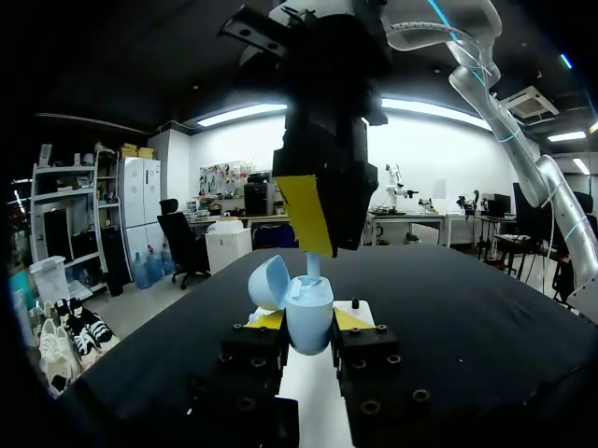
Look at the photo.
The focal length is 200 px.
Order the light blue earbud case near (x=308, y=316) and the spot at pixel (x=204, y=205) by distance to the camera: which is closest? The light blue earbud case near (x=308, y=316)
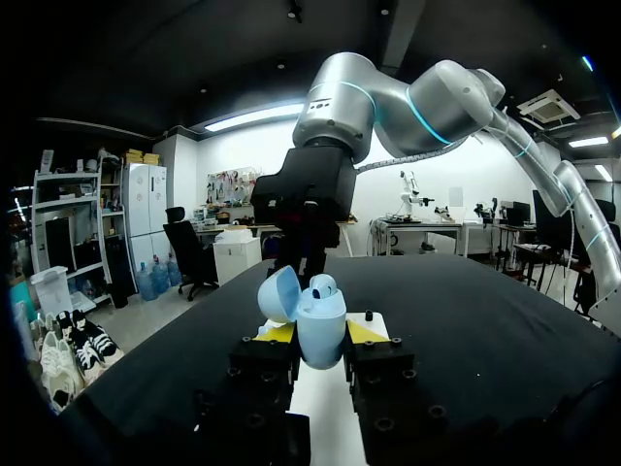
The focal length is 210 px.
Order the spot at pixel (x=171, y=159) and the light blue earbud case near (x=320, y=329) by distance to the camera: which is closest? The light blue earbud case near (x=320, y=329)
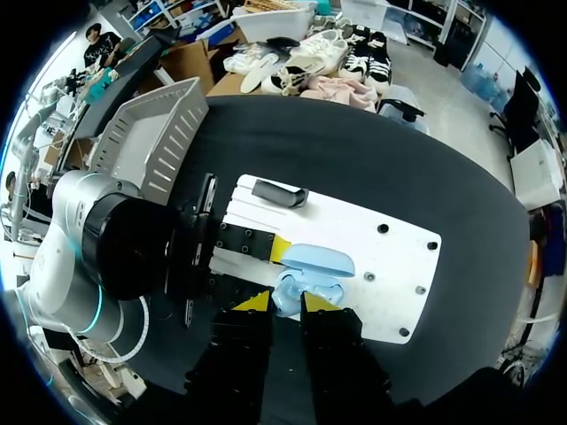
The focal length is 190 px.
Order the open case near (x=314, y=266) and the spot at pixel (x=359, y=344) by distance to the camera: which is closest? The spot at pixel (x=359, y=344)
